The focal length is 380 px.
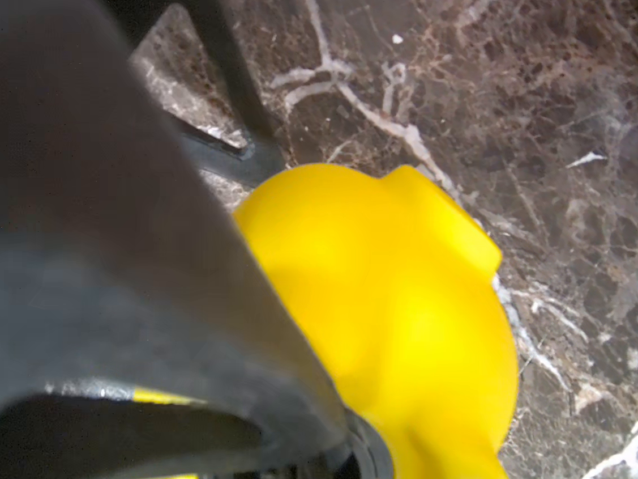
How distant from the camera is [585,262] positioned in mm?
191

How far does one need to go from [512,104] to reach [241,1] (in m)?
0.126

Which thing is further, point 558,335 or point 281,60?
point 558,335

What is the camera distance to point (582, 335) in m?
0.196

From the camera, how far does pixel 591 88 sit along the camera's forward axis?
0.590ft

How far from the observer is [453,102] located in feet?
0.572

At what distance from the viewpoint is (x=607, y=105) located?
0.596 ft

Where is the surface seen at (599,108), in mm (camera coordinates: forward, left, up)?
(181, -127, 55)

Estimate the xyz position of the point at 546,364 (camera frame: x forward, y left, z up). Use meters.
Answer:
(0.196, -0.112, -0.058)

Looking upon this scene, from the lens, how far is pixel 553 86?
0.178 meters

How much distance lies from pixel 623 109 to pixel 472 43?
76mm

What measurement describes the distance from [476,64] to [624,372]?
0.161 m

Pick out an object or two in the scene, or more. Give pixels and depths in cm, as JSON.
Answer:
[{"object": "veined marble table", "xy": [579, 142], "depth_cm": 18.3}]

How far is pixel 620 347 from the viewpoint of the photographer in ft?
0.653

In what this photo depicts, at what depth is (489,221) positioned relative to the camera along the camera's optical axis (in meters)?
0.184

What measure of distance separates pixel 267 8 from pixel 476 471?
16.7 centimetres

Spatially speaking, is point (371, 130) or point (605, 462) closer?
point (371, 130)
